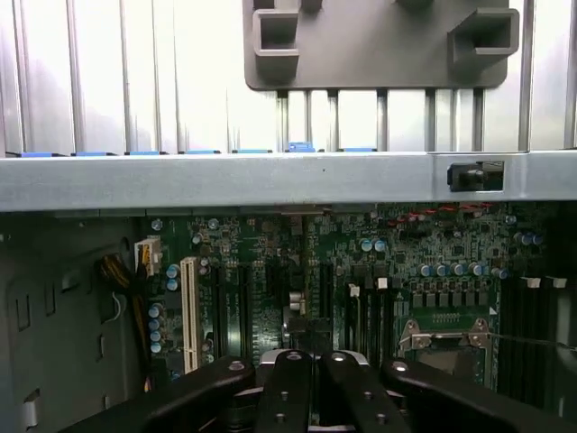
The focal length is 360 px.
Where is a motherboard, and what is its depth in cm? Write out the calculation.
Location: (380, 281)
Endpoints: (148, 295), (499, 295)
Size in pixels = 499 - 148 = 351 px
Physical size ~ 27.3 cm
Distance = focal length * physical size / size in pixels = 360 * 27.3 / 351 = 28.0 cm
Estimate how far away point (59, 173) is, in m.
0.11
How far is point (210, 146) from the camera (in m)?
0.28
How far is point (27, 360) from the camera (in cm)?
14.8
